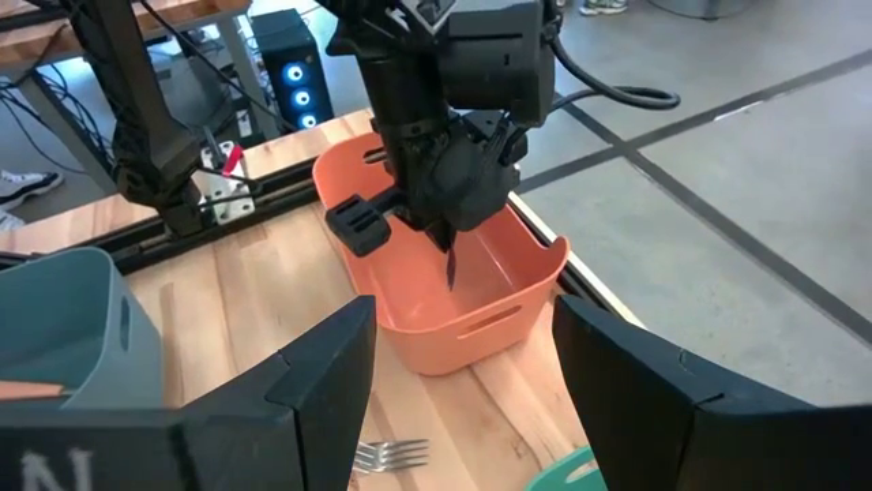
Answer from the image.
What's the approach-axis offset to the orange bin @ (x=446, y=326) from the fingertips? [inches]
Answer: Something like 7.9 in.
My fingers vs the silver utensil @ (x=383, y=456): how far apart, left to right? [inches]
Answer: It's 2.2 in to the left.
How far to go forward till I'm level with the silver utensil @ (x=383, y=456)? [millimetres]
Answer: 203 mm ahead.
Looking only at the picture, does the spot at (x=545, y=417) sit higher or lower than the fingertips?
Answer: The spot at (x=545, y=417) is lower in the picture.
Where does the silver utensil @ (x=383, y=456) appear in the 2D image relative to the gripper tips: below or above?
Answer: In the 2D image, the silver utensil @ (x=383, y=456) is below the gripper tips.
